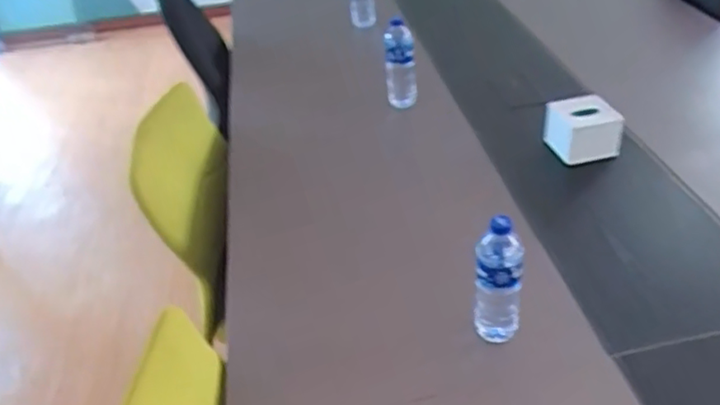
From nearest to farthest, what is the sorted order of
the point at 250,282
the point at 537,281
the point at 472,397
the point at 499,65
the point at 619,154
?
1. the point at 472,397
2. the point at 537,281
3. the point at 619,154
4. the point at 499,65
5. the point at 250,282

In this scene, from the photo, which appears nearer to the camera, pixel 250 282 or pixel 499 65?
pixel 499 65

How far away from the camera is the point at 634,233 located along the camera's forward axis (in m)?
1.15

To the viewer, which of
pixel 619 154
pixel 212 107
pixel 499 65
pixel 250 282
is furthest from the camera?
pixel 212 107

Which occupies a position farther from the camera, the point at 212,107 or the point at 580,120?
the point at 212,107

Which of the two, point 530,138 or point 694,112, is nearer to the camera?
point 530,138

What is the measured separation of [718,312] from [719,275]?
0.09 m

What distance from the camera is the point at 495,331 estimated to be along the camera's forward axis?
3.159 feet

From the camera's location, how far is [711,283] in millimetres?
1014

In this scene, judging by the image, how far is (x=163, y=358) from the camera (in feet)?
2.57

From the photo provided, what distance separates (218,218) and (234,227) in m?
0.09

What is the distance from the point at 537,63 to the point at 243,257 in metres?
0.93

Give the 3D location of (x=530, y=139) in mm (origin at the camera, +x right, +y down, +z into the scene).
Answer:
(381, -140, 1375)

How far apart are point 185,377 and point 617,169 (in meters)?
0.96

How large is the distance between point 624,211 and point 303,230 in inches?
34.40

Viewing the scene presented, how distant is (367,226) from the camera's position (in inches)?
74.48

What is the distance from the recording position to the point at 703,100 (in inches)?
64.43

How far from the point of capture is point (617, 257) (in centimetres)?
107.7

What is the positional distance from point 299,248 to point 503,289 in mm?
939

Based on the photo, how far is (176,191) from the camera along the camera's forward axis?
156.1 cm

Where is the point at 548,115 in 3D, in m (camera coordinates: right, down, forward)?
(0.422, -0.197, 1.383)

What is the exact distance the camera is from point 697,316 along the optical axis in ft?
3.15

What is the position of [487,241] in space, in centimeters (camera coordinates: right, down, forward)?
(17.9, 5.4, 86.6)
